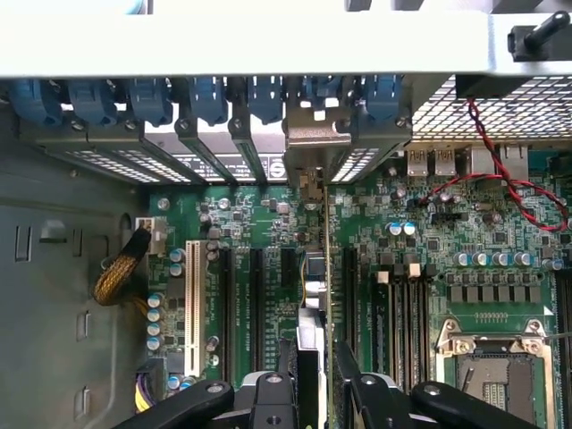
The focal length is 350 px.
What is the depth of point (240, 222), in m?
0.240
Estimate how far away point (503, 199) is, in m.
0.239
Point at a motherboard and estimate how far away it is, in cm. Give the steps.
Pixel: (445, 286)
Endpoints: (149, 272), (556, 305)
Span in pixels = sqrt((556 - 149)**2 + (305 - 272)**2) = 408 px
Physical span ~ 27.4 cm
Distance = focal length * physical span / span in pixels = 350 * 27.4 / 408 = 23.5 cm
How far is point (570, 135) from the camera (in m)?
0.200
